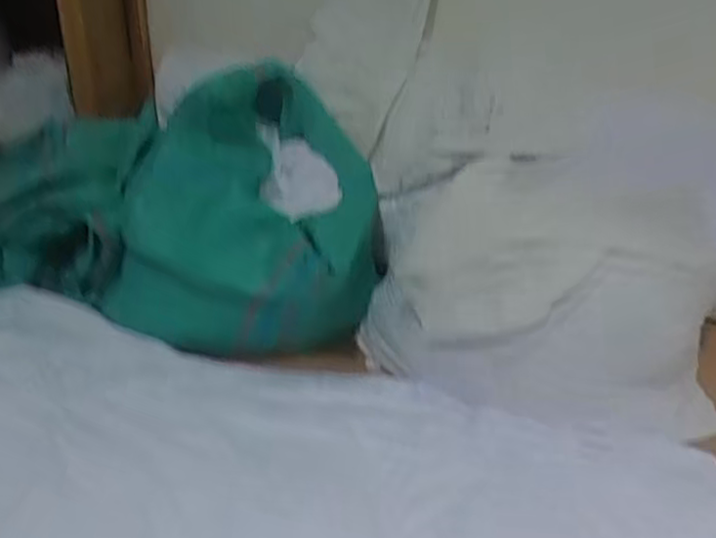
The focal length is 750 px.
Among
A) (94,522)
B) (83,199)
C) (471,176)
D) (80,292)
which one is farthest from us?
(80,292)

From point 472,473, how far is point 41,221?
0.925m

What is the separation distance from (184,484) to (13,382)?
0.387m

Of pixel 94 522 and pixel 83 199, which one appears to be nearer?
pixel 94 522

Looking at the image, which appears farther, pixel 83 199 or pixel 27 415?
pixel 83 199

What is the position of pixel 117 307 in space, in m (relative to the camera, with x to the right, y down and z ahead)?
(-0.465, 0.075, 1.436)

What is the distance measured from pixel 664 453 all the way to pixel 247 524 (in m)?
0.698

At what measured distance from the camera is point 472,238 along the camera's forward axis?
119.2cm

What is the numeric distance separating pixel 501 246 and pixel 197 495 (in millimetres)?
613

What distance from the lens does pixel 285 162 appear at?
1.377 meters

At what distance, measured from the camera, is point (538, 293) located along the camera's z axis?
3.965 ft

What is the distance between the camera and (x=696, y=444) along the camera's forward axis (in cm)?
133.2

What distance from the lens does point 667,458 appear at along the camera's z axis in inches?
49.74

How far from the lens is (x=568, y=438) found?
126.4 centimetres

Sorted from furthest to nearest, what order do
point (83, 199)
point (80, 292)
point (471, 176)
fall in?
point (80, 292) > point (83, 199) > point (471, 176)

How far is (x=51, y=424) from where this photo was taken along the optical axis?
1.203m

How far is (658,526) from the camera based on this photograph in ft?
3.843

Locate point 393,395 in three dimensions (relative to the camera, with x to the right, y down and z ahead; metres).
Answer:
(0.061, 0.221, 1.311)

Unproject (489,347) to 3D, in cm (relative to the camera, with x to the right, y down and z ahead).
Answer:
(22.1, 13.2, 126.4)

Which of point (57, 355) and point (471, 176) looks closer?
point (471, 176)

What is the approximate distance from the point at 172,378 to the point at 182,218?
29.5cm

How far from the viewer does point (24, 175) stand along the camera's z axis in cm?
137.3

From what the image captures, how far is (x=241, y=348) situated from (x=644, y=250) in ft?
2.407
